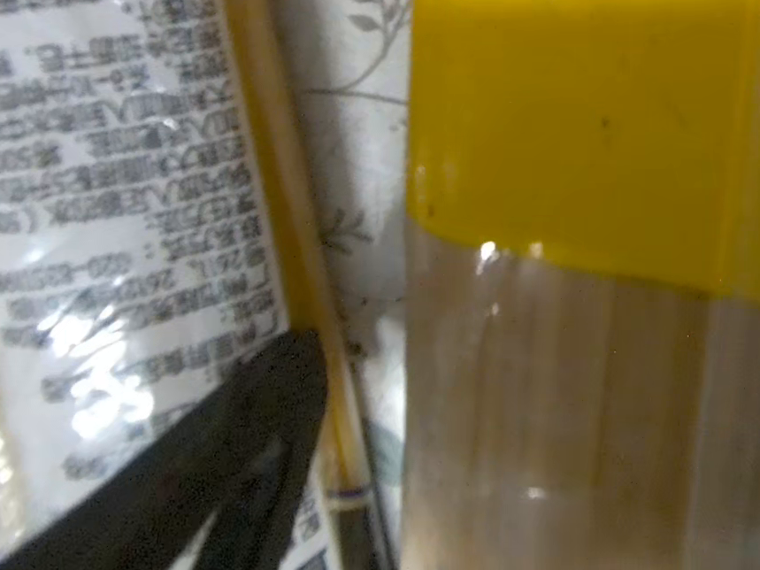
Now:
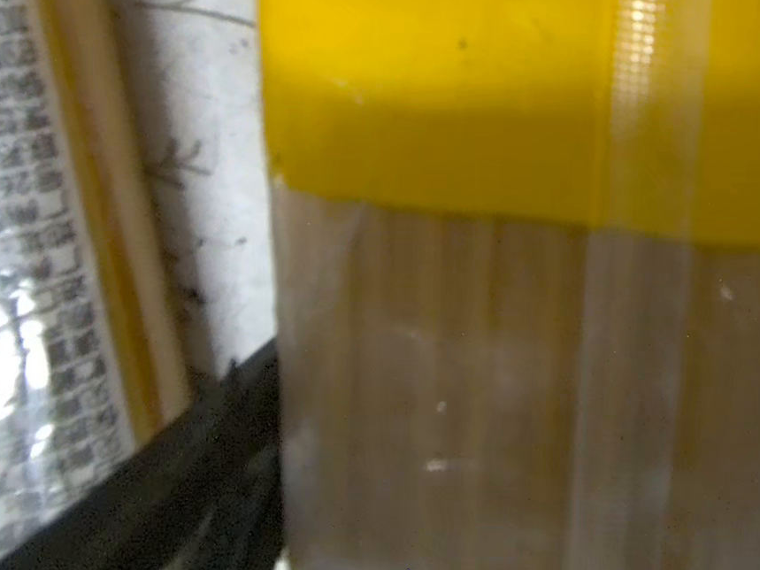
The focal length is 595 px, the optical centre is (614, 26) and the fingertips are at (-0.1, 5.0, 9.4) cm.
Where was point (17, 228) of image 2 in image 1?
[231, 300]
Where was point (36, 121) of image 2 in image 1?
[245, 206]
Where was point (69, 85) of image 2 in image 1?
[269, 172]
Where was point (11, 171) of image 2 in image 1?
[227, 250]
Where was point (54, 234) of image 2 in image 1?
[258, 302]
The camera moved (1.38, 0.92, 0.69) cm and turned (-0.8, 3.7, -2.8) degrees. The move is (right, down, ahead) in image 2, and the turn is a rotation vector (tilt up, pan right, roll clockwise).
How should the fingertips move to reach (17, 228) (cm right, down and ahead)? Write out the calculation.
Same point in image 1: (231, 300)
Lens distortion: small
With the camera's turn undone = (231, 300) rotated by (0.8, -3.7, 2.8) degrees = (163, 282)
Parallax in x = 163 - 17 = 146 px
Pixels from centre = 163 - 614 = -451 px
Depth = (focal length × move right - pixels from centre × move ahead) / parallax = (595 × 1.38 - (-451) × 0.69) / 146 = (821.1 - (-311.19)) / 146 = 1132.29 / 146 = 7.8 cm
Right of the camera = (x - centre x) × depth / focal length = (17 - 614) × 7.8 / 595 = -7.8 cm
Down from the camera = (y - centre y) × depth / focal length = (228 - 26) × 7.8 / 595 = 2.6 cm
Offset = (right, down, depth) - fingertips = (-7.8, 2.6, 7.8) - (-0.1, 5.0, 9.4) = (-7.7, -2.4, -1.6) cm
Between the fingers? no
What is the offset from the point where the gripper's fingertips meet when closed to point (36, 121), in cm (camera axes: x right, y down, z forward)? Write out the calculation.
Same point in image 1: (245, 206)
Lens distortion: small
With the camera's turn undone = (245, 206) rotated by (0.8, -3.7, 2.8) degrees = (182, 185)
Parallax in x = 182 - 36 = 146 px
Pixels from centre = 182 - 614 = -432 px
Depth = (focal length × move right - pixels from centre × move ahead) / parallax = (595 × 1.38 - (-432) × 0.69) / 146 = (821.1 - (-298.08)) / 146 = 1119.18 / 146 = 7.7 cm
Right of the camera = (x - centre x) × depth / focal length = (36 - 614) × 7.7 / 595 = -7.5 cm
Down from the camera = (y - centre y) × depth / focal length = (121 - 26) × 7.7 / 595 = 1.2 cm
Offset = (right, down, depth) - fingertips = (-7.5, 1.2, 7.7) - (-0.1, 5.0, 9.4) = (-7.4, -3.8, -1.7) cm
Between the fingers? no
